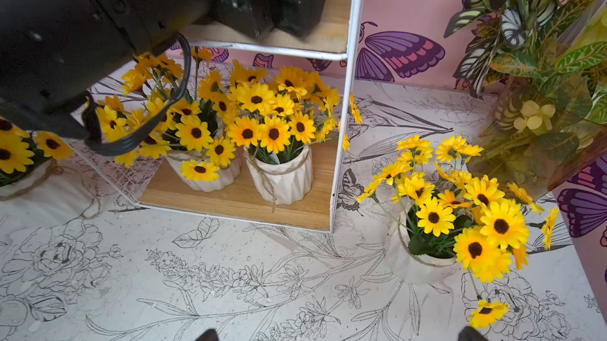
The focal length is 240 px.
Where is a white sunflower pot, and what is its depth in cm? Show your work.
Pixel: (291, 184)
Edges: (255, 185), (312, 171)
Size in the image = sqrt((312 - 255)^2 + (185 - 171)^2) = 59 px
True size ≈ 8.0 cm
Distance = focal length * true size / size in the image = 240 * 8.0 / 59 = 32.5 cm
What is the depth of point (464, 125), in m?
0.500
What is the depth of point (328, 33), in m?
0.153
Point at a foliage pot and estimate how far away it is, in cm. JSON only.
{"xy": [535, 157], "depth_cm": 33.7}
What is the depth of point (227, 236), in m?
0.354
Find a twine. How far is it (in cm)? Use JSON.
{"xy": [262, 172], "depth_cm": 30.3}
